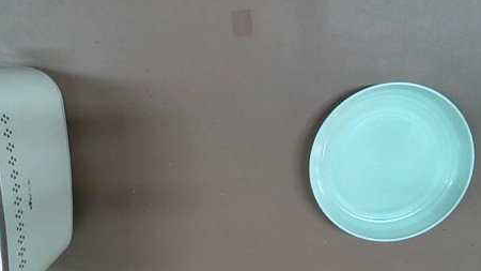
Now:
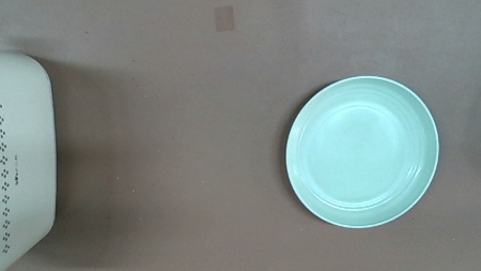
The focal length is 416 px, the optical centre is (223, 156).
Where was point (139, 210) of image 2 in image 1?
[157, 223]
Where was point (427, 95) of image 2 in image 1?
[461, 100]
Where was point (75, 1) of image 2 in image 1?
[84, 10]
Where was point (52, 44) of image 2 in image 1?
[63, 55]
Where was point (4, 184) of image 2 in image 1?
[18, 212]
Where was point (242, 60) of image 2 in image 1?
[261, 67]
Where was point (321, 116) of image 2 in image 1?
[346, 125]
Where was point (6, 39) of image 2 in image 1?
[16, 51]
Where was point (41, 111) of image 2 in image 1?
[53, 129]
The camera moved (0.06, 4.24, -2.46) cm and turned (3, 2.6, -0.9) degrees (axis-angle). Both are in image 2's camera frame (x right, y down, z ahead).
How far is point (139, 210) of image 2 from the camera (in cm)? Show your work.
In image 1: (157, 223)
Lens distortion: small
Corrected for the turn = (157, 223) rotated by (-3, -2.6, 0.9) degrees = (135, 245)
Parallax in y = 245 - 210 = 35 px
Pixels from centre = 245 - 156 = 89 px
Depth = (focal length * move down - pixels from centre * move ahead) / parallax = (416 * 4.24 - 89 * (-2.46)) / 35 = (1763.84 - (-218.94)) / 35 = 1982.78 / 35 = 56.7 cm
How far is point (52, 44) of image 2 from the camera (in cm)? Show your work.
In image 1: (63, 55)
Lens distortion: small
Corrected for the turn = (63, 55) rotated by (-3, -2.6, 0.9) degrees = (44, 73)
Parallax in y = 73 - 44 = 29 px
Pixels from centre = 73 - 156 = -83 px
Depth = (focal length * move down - pixels from centre * move ahead) / parallax = (416 * 4.24 - (-83) * (-2.46)) / 29 = (1763.84 - 204.18) / 29 = 1559.66 / 29 = 53.8 cm
